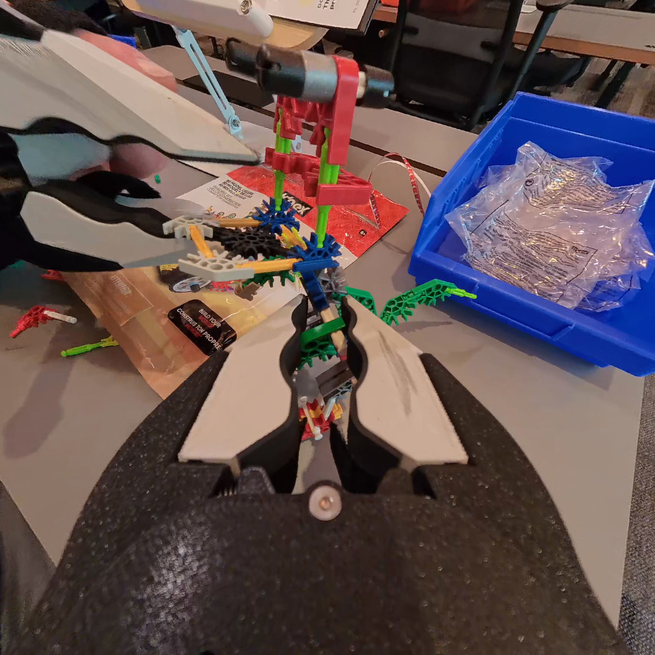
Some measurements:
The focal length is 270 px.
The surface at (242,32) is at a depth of 279 millimetres.
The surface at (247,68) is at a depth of 76 millimetres.
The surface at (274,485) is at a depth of 198 millimetres.
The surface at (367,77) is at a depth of 80 millimetres.
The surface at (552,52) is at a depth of 1811 millimetres.
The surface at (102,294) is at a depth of 275 millimetres.
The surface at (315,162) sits 107 millimetres from the camera.
